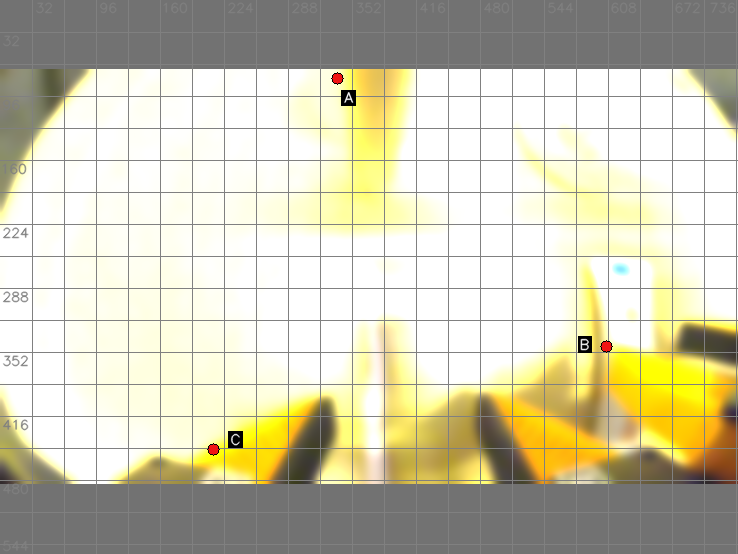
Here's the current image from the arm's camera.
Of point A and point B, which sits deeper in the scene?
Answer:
point B
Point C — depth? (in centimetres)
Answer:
8.8 centimetres
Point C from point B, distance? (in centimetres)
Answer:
19.9 centimetres
